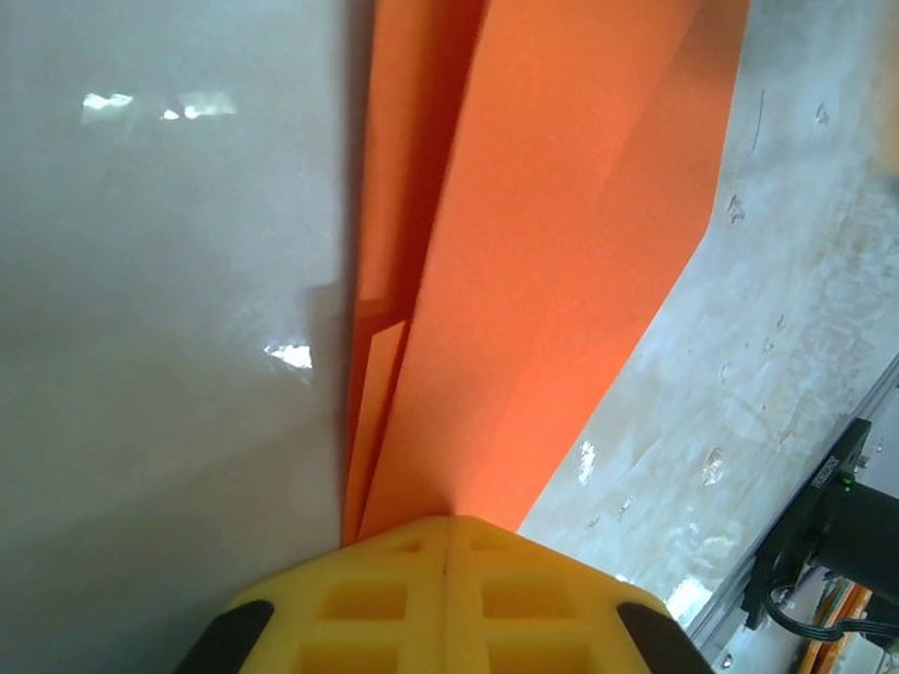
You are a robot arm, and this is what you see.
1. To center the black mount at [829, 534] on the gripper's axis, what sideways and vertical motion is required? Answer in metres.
To center the black mount at [829, 534] on the tool axis, the gripper moves 0.243 m right and 0.188 m down.
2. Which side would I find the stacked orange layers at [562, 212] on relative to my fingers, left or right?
Right.
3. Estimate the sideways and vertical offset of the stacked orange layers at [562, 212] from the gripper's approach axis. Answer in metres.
Move the gripper 0.017 m right and 0.053 m up.
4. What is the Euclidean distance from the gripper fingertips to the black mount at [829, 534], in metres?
The gap is 0.361 m.
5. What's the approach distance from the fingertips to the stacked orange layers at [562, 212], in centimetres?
1.3 cm more.
